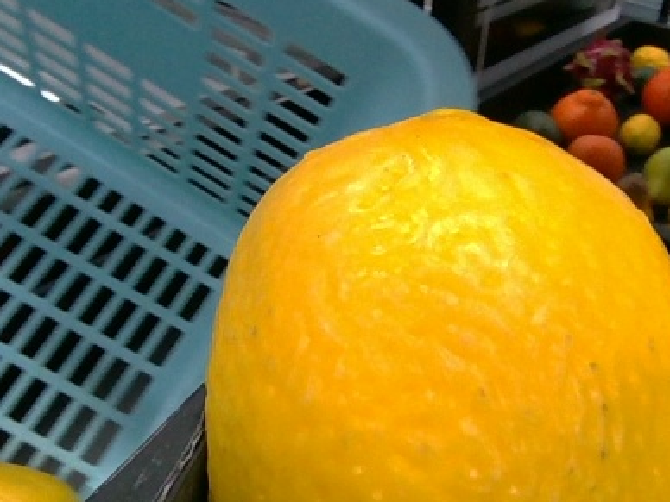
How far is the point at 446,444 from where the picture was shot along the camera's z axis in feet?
0.20

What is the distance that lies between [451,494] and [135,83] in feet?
0.99

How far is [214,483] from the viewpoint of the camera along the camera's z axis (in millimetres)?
77

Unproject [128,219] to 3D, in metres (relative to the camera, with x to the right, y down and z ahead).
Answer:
(-0.115, -0.017, 0.393)

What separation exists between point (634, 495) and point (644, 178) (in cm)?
96.1

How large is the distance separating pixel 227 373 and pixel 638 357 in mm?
43

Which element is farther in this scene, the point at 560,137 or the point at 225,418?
the point at 560,137

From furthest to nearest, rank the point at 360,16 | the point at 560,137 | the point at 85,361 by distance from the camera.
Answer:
the point at 560,137 → the point at 85,361 → the point at 360,16

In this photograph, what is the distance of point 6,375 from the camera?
363 mm

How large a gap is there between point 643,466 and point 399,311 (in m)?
0.03

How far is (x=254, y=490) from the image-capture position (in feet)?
0.23

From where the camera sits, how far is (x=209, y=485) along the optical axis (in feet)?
0.26

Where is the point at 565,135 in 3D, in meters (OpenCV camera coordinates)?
(0.348, -0.175, 1.012)

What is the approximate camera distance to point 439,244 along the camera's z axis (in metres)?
0.07

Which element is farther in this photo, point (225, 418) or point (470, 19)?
point (470, 19)

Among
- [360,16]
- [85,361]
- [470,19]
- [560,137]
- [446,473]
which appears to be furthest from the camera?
[560,137]

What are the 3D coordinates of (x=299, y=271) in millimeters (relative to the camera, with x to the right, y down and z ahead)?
(-4, 2, 72)

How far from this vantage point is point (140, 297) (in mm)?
377

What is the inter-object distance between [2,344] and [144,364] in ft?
0.23

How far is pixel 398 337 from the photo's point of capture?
2.57 inches

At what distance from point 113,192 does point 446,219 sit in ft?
1.15

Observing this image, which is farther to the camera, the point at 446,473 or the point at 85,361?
the point at 85,361

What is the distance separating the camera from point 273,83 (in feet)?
0.92
